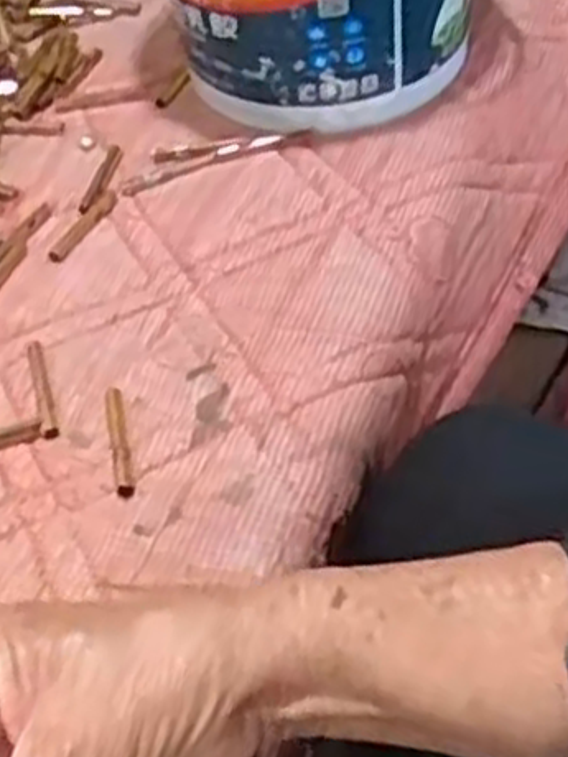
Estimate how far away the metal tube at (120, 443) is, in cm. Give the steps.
Opposite edges: (112, 387), (127, 499)
Physical size ≈ 5.0 cm
Size in the image = √((127 − 112)² + (499 − 387)²) = 113 px
Focal length ≈ 1150 px
Distance from the camera = focal length × physical size ÷ size in the image = 1150 × 5.0 ÷ 113 = 50.9 cm
